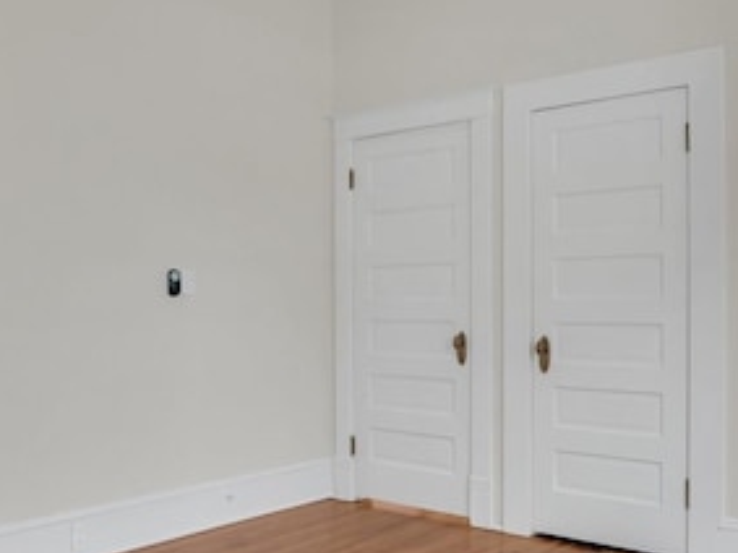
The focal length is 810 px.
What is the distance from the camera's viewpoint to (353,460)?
193 inches

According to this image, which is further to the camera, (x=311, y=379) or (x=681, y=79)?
(x=311, y=379)

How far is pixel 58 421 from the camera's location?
3.76m

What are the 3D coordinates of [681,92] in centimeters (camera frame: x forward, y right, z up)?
(358, 141, 82)

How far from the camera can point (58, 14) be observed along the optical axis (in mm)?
3847

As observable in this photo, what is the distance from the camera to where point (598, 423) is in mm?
3803

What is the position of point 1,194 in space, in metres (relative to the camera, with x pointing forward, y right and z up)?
(3.63, -1.54, 0.34)

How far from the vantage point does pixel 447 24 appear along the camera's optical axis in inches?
178

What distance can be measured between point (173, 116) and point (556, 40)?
197 cm

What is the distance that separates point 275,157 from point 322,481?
6.37 ft

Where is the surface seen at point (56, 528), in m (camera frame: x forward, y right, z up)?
(3.70, -1.37, -1.13)

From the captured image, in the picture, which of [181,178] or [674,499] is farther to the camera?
[181,178]

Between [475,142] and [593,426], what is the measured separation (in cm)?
162

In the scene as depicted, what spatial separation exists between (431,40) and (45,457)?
2.90 metres

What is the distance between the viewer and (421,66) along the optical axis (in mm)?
4635

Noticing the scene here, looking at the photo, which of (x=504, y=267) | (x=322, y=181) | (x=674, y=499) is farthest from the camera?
(x=322, y=181)

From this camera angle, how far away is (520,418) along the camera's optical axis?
409 cm

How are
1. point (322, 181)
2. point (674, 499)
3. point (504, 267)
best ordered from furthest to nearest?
point (322, 181)
point (504, 267)
point (674, 499)

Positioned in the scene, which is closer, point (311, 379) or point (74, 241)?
point (74, 241)

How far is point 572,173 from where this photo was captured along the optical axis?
3.95m

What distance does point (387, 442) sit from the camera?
15.5 ft

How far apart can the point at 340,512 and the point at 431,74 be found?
2.53m

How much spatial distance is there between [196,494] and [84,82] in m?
2.08
